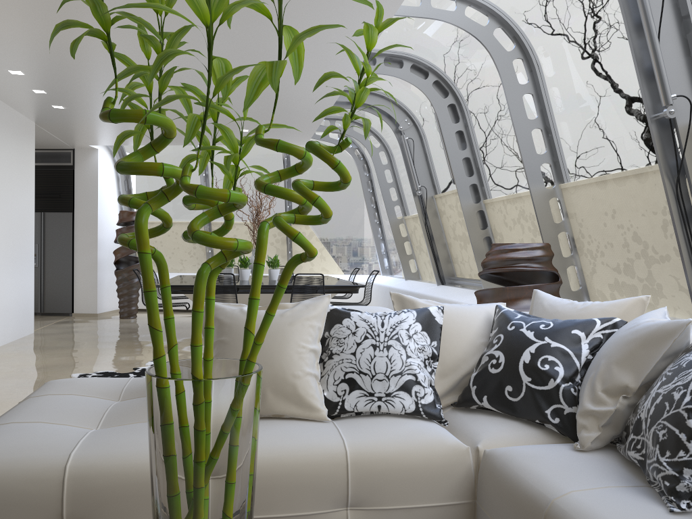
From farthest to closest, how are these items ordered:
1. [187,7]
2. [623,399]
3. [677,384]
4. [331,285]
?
[331,285]
[187,7]
[623,399]
[677,384]

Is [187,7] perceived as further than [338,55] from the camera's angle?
No

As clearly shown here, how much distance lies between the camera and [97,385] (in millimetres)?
2914

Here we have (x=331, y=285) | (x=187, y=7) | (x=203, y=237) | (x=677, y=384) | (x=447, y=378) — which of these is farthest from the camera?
(x=331, y=285)

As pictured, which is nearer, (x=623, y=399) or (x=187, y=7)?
(x=623, y=399)

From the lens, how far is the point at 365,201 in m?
10.9

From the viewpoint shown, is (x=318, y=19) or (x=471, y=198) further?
(x=471, y=198)

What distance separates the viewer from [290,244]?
1151cm

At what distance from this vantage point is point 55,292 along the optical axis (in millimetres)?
10402

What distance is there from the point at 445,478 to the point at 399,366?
0.48 meters

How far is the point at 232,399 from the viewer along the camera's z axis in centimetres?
98

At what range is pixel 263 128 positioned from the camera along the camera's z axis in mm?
1102

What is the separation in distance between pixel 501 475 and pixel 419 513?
13.3 inches

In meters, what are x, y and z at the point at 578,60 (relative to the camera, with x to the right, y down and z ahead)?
(1.70, -1.46, 4.39)

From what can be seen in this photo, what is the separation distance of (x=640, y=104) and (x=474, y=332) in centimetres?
224

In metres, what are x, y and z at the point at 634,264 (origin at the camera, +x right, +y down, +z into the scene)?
(2.08, 0.04, 4.32)

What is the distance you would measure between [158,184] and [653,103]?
31.3 ft

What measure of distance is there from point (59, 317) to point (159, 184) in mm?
2985

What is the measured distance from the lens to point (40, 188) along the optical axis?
10407 millimetres

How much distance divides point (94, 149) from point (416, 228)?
226 inches

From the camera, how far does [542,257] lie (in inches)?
160

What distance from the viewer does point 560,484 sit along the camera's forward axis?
1.76m

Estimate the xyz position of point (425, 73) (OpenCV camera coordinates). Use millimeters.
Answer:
(856, -2001, 6463)
